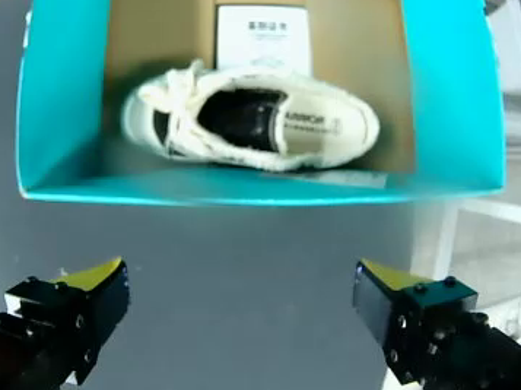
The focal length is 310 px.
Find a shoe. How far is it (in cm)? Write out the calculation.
Pixel: (267, 119)
Opposite edges: (245, 165), (257, 66)
Span in pixels = sqrt((257 - 245)**2 + (165 - 66)**2) = 100 px
Real span ~ 8.4 cm
Depth = focal length * real span / span in pixels = 310 * 8.4 / 100 = 26.0 cm
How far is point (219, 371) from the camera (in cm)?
35.1
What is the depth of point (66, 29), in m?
0.244
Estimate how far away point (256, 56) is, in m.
0.345
